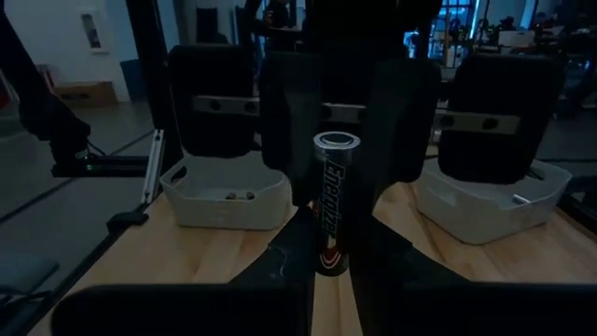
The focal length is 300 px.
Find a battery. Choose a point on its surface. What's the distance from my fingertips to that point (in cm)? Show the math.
Where the fingertips would meet: pixel (329, 221), depth ≈ 10.9 cm
Battery: pixel (337, 144), depth ≈ 9.1 cm
Ahead = object depth - fingertip depth = 9.1 - 10.9 = -1.8 cm
Right of the fingertips ≈ 0.0 cm
Down from the fingertips ≈ -2.6 cm
Straight-line distance = √(ahead² + right² + down²) = √((-1.8)² + 0.0² + (-2.6)²) = 3.2 cm
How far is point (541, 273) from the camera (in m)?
0.38
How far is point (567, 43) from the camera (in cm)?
364.2
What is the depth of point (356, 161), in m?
0.09
